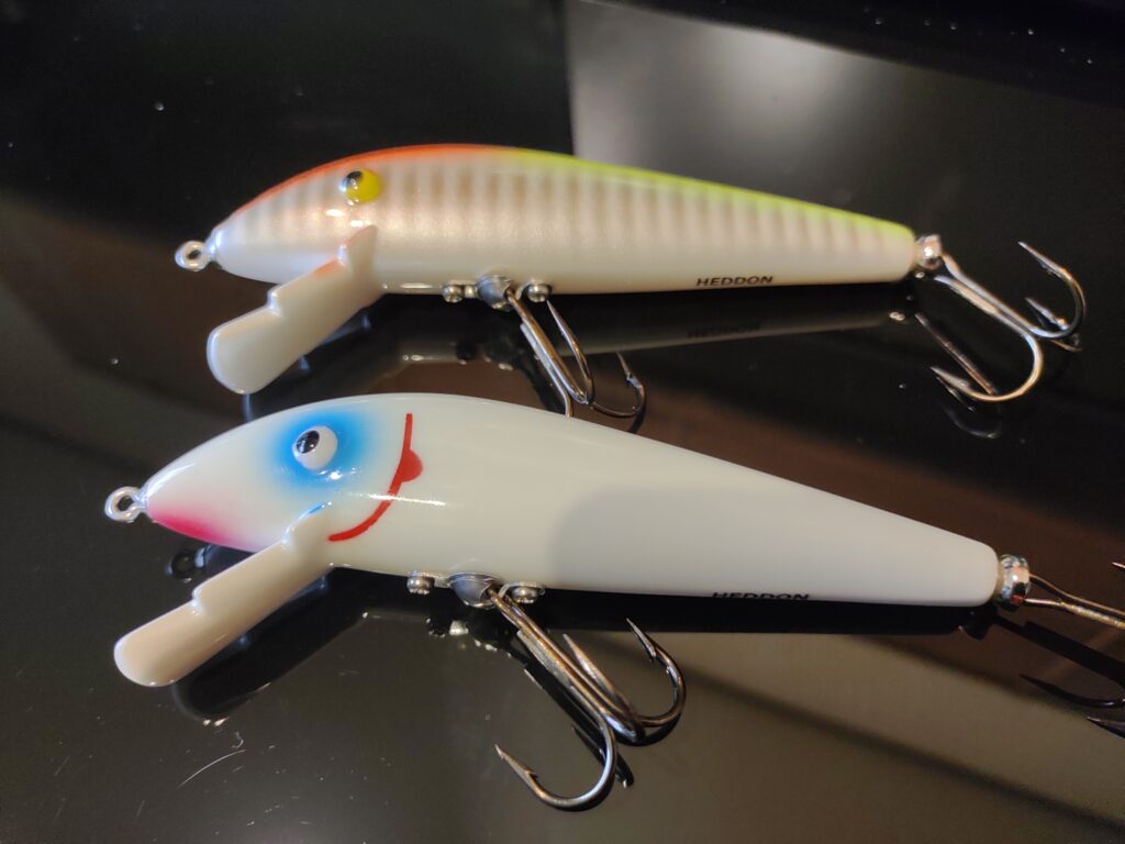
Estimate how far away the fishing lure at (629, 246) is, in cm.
14.7
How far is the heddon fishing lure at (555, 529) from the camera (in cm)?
11.9
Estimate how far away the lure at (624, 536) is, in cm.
11.9
